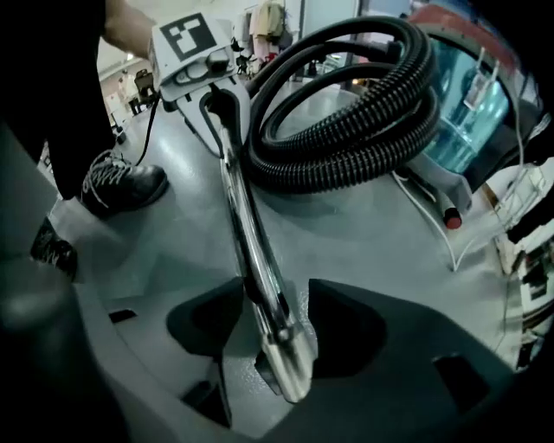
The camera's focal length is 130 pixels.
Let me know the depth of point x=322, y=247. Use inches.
6.9 inches

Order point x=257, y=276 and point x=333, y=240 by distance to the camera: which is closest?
point x=257, y=276

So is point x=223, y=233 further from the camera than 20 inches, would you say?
no

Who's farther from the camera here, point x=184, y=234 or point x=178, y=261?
point x=184, y=234

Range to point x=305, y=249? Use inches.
6.9 inches

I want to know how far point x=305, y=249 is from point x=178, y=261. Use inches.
7.1 inches

